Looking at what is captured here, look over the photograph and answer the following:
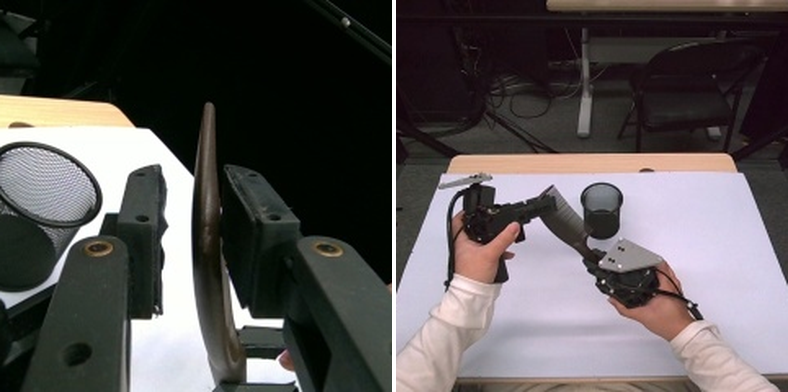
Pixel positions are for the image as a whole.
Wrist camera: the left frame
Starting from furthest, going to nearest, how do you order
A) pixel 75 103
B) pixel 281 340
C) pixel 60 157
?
1. pixel 75 103
2. pixel 60 157
3. pixel 281 340

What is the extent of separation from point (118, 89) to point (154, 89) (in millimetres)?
187

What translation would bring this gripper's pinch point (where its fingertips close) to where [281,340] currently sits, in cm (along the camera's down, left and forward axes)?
(7.6, -4.4, 8.2)

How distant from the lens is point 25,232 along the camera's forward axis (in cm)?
24.8

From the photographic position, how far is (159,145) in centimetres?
64.6

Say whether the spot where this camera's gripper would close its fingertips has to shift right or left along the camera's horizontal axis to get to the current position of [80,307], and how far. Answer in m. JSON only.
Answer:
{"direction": "left", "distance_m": 0.021}

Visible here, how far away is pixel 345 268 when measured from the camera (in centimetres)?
6.8

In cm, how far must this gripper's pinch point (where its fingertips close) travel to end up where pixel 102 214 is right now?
33.5

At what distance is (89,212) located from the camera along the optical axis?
10.79 inches

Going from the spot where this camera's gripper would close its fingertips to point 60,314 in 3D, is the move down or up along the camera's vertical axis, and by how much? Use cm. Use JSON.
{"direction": "down", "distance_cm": 1.8}

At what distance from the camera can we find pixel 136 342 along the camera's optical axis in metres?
0.335

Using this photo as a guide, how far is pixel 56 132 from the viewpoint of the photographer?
0.482m

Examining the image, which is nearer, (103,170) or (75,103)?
(103,170)

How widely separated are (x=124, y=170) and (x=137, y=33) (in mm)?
1019

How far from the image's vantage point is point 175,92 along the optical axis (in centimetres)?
137.6

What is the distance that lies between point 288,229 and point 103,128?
529 millimetres

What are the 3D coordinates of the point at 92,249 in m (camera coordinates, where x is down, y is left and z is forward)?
(0.011, 0.022, 0.075)

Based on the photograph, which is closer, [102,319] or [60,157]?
[102,319]

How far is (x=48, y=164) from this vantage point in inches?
11.84

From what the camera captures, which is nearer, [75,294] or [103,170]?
[75,294]

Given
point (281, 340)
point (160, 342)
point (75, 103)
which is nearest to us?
point (281, 340)

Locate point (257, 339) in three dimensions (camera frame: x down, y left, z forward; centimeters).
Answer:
(7.6, -3.2, 19.2)

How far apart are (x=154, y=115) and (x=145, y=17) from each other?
1.195ft

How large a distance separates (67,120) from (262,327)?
1.571ft

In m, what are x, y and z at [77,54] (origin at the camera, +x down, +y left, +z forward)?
(-0.578, 0.485, 1.410)

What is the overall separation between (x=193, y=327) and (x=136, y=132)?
36.3 cm

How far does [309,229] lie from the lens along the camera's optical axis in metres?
1.214
